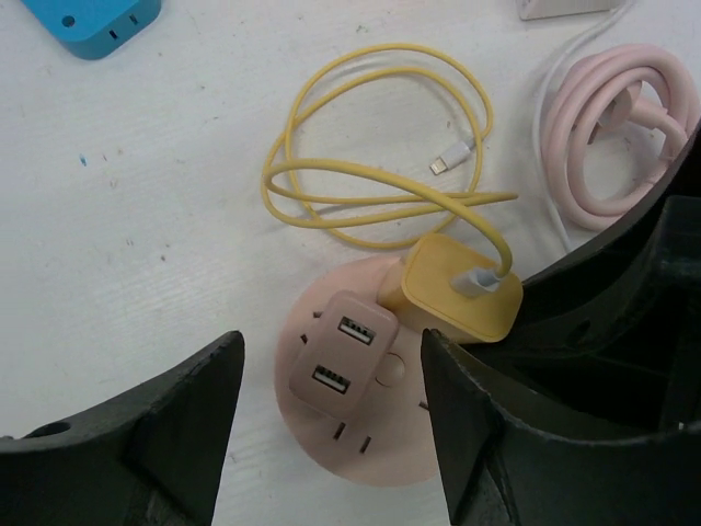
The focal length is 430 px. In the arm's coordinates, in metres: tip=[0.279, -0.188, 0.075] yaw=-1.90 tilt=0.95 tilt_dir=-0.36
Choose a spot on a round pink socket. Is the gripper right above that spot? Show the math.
Round pink socket: pixel (362, 460)
Where the gripper would land: (334, 336)
Gap right in the picture ≈ 0.013 m
Gap up in the picture ≈ -0.057 m
Picture right, in the arm's axes = (cos(yaw), sin(yaw)) = (cos(-1.90), sin(-1.90)) = (-0.323, -0.946)
Picture up, in the arm's axes = (-sin(yaw), cos(yaw)) = (0.946, -0.323)
Move = gap right × picture right + gap up × picture up = 0.013 × (-0.323, -0.946) + (-0.057) × (0.946, -0.323) = (-0.058, 0.006) m
New position = tip + move = (0.279, -0.188) + (-0.058, 0.006) = (0.221, -0.182) m
Distance to move = √((-0.058)² + 0.006²) = 0.058 m
Lined up (within 0.02 m)? 0.058 ≥ 0.02, so no
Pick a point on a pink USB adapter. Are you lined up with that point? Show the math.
Pink USB adapter: pixel (340, 356)
Where the gripper would land: (334, 336)
Gap right in the picture ≈ 0.002 m
Gap up in the picture ≈ -0.007 m
Picture right, in the arm's axes = (cos(yaw), sin(yaw)) = (cos(-1.90), sin(-1.90)) = (-0.323, -0.946)
Picture up, in the arm's axes = (-sin(yaw), cos(yaw)) = (0.946, -0.323)
Move = gap right × picture right + gap up × picture up = 0.002 × (-0.323, -0.946) + (-0.007) × (0.946, -0.323) = (-0.007, 0.000) m
New position = tip + move = (0.279, -0.188) + (-0.007, 0.000) = (0.272, -0.188) m
Distance to move = √((-0.007)² + 0.000²) = 0.007 m
Lined up (within 0.02 m)? 0.007 < 0.02, so yes
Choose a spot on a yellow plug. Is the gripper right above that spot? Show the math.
Yellow plug: pixel (460, 290)
Where the gripper would land: (334, 336)
Gap right in the picture ≈ 0.042 m
Gap up in the picture ≈ 0.016 m
Picture right, in the arm's axes = (cos(yaw), sin(yaw)) = (cos(-1.90), sin(-1.90)) = (-0.323, -0.946)
Picture up, in the arm's axes = (-sin(yaw), cos(yaw)) = (0.946, -0.323)
Move = gap right × picture right + gap up × picture up = 0.042 × (-0.323, -0.946) + 0.016 × (0.946, -0.323) = (0.002, -0.045) m
New position = tip + move = (0.279, -0.188) + (0.002, -0.045) = (0.281, -0.233) m
Distance to move = √(0.002² + (-0.045)²) = 0.045 m
Lined up (within 0.02 m)? 0.045 ≥ 0.02, so no
